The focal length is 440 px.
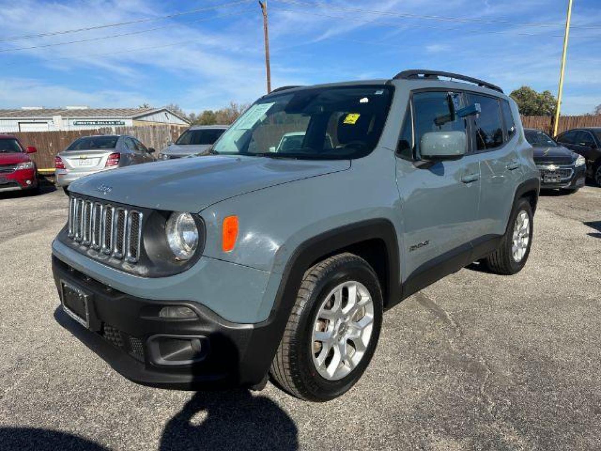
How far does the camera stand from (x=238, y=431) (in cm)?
233

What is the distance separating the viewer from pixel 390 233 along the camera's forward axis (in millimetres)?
2670

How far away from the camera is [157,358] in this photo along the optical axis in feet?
6.84

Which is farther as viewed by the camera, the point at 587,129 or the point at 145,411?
the point at 587,129

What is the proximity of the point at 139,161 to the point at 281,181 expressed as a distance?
1022 cm

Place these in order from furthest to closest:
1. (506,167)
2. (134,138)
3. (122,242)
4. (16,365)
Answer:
(134,138), (506,167), (16,365), (122,242)

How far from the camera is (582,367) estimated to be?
2.91 metres

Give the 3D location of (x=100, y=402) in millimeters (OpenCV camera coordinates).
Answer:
(-1161, 1028, 2574)

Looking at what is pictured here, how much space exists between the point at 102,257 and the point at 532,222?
14.5ft

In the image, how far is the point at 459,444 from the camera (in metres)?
2.22

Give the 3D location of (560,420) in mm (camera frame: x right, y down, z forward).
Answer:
(1396, 1046, 2383)

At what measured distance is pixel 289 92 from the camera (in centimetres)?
381

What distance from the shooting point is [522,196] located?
4594 mm

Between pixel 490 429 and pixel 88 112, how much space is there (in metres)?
51.3

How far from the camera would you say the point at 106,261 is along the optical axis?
2295mm

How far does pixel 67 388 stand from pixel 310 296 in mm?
1675

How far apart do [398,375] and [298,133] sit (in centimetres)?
183

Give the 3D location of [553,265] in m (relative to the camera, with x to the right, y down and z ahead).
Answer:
(2.93, 0.47, 5.14)

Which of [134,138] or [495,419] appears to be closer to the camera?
[495,419]

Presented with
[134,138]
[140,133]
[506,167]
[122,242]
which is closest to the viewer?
[122,242]

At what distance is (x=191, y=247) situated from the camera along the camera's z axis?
81.1 inches

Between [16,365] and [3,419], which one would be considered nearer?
[3,419]

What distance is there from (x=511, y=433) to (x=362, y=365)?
2.79 ft
